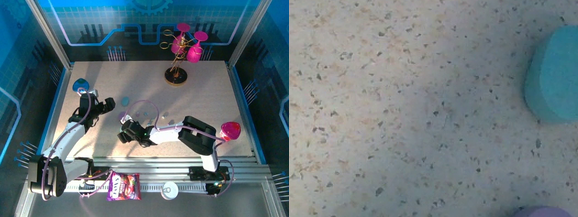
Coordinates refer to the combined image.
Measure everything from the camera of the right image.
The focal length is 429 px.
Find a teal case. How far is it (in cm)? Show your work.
Pixel: (565, 74)
Opposite edges: (563, 25), (563, 122)
Apparent size = 122 − 25 = 97 px
Physical size ≈ 5.7 cm
Distance = focal length × physical size / apparent size = 429 × 5.7 / 97 = 25.2 cm
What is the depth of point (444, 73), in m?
0.242
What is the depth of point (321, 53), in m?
0.219
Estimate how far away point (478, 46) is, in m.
0.256
